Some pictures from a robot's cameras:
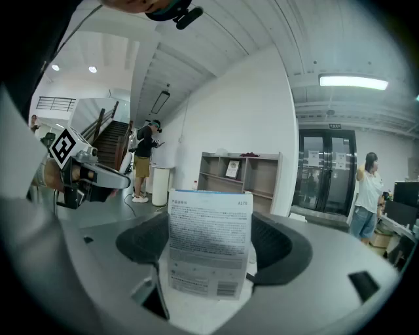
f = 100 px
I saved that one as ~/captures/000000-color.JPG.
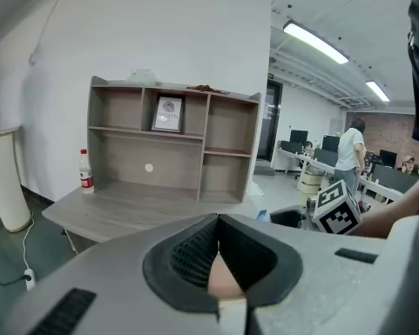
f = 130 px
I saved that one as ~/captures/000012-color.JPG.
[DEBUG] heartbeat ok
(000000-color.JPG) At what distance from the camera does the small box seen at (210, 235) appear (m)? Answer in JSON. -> {"value_m": 0.08}
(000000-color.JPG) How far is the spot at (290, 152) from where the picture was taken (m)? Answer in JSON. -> {"value_m": 0.63}
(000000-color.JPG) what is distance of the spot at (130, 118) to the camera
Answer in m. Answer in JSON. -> {"value_m": 3.15}
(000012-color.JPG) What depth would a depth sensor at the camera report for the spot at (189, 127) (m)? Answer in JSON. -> {"value_m": 0.69}
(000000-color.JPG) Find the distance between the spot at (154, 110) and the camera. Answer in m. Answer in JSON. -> {"value_m": 2.31}
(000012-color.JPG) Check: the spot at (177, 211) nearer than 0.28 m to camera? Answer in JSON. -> {"value": false}
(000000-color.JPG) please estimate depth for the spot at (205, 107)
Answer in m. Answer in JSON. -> {"value_m": 1.52}
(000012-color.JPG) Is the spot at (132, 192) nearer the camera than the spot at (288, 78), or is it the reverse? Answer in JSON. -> {"value": "spot at (132, 192)"}
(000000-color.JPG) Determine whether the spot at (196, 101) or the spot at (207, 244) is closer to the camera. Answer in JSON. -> {"value": "spot at (207, 244)"}
